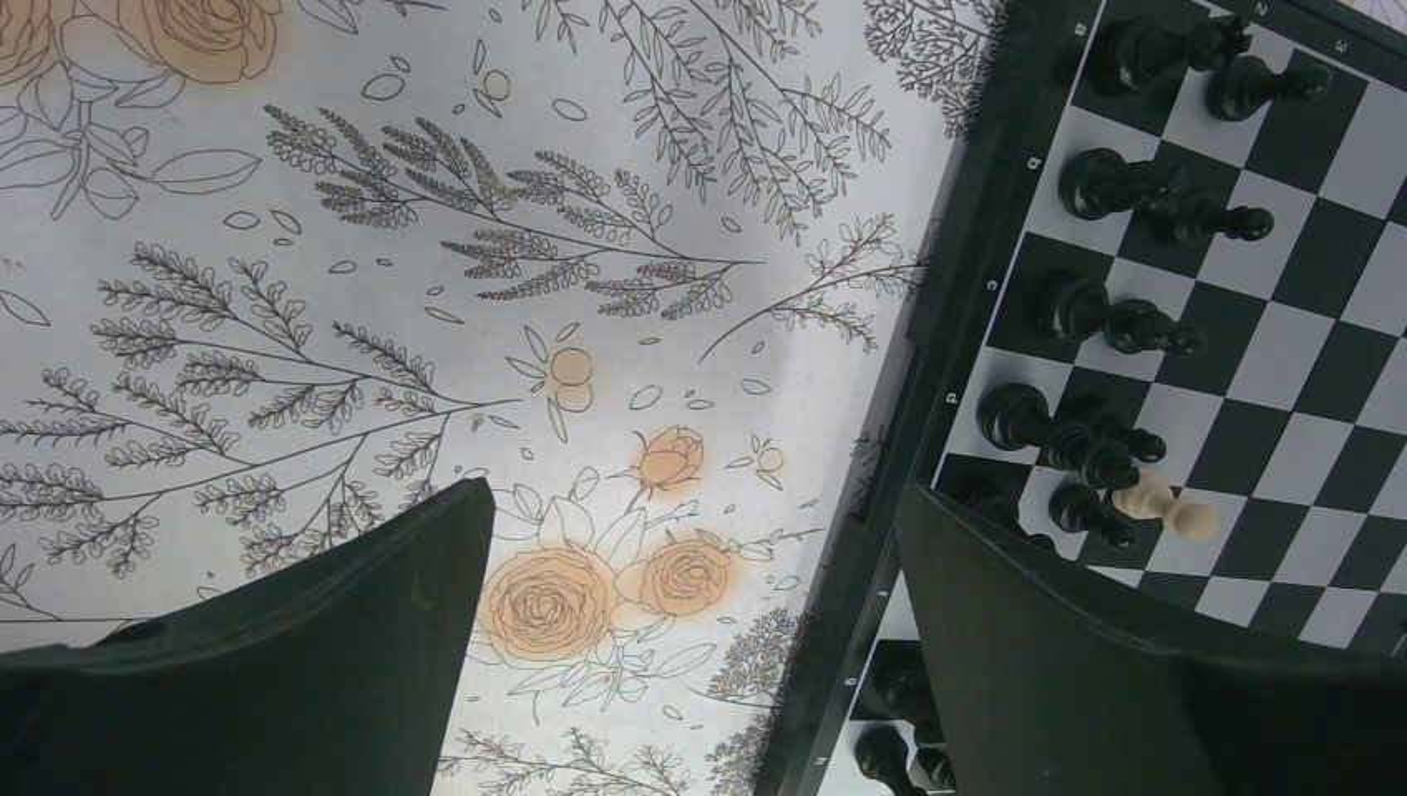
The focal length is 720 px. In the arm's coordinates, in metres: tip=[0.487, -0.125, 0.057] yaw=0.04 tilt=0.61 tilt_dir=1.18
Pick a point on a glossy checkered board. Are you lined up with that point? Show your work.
Glossy checkered board: pixel (1276, 410)
Going straight down, the gripper lands at: (647, 420)
Offset right in the picture: about 0.207 m
Offset up in the picture: about -0.009 m
Picture right, in the arm's axes = (cos(yaw), sin(yaw)) = (cos(0.04), sin(0.04)) = (0.999, 0.040)
Picture up, in the arm's axes = (-sin(yaw), cos(yaw)) = (-0.040, 0.999)
Move = offset right * picture right + offset up * picture up = 0.207 * (0.999, 0.040) + (-0.009) * (-0.040, 0.999) = (0.207, -0.001) m
Goal = tip + move = (0.487, -0.125) + (0.207, -0.001) = (0.694, -0.126) m
Distance to move = sqrt(0.207^2 + (-0.001)^2) = 0.207 m
Lined up (within 0.02 m)? 0.207 >= 0.02, so no
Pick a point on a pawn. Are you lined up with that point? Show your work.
Pawn: pixel (1243, 87)
Going straight down, the gripper lands at: (647, 420)
Offset right in the picture: about 0.150 m
Offset up in the picture: about 0.086 m
Picture right, in the arm's axes = (cos(yaw), sin(yaw)) = (cos(0.04), sin(0.04)) = (0.999, 0.040)
Picture up, in the arm's axes = (-sin(yaw), cos(yaw)) = (-0.040, 0.999)
Move = offset right * picture right + offset up * picture up = 0.150 * (0.999, 0.040) + 0.086 * (-0.040, 0.999) = (0.146, 0.092) m
Goal = tip + move = (0.487, -0.125) + (0.146, 0.092) = (0.633, -0.033) m
Distance to move = sqrt(0.146^2 + 0.092^2) = 0.173 m
Lined up (within 0.02 m)? 0.173 >= 0.02, so no
